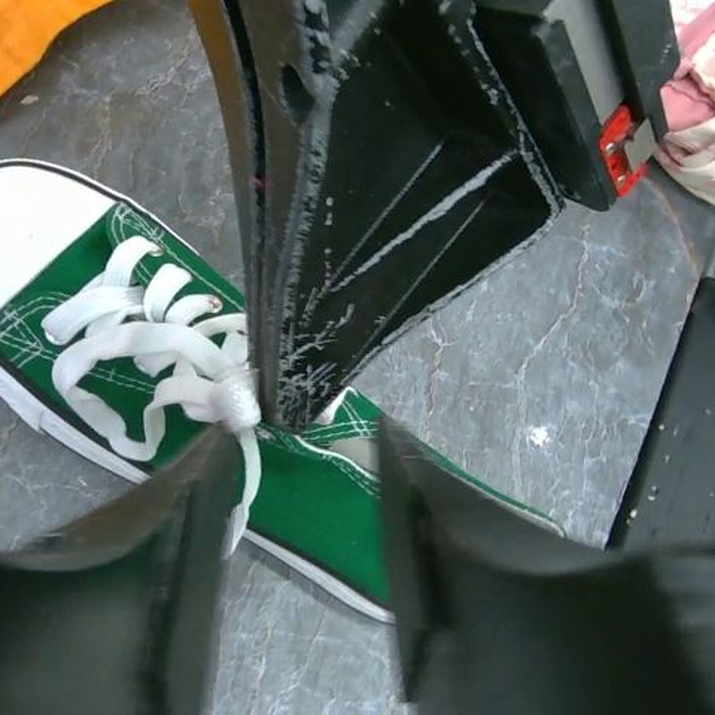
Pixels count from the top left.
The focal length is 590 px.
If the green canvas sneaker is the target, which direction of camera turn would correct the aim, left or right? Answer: Left
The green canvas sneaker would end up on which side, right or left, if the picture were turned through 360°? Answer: Left
